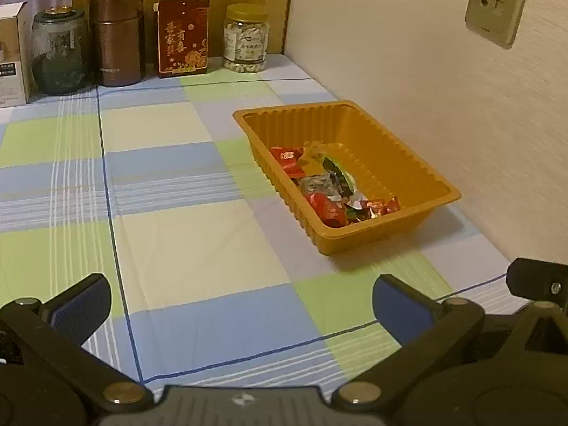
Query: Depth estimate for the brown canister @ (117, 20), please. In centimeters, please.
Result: 70 cm.
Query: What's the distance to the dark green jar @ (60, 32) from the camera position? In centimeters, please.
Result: 66 cm.
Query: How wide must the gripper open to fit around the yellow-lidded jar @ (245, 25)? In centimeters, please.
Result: 9 cm.
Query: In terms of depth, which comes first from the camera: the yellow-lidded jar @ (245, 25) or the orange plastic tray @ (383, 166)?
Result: The orange plastic tray.
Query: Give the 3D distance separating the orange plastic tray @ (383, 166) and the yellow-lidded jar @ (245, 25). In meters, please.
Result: 0.43 m.
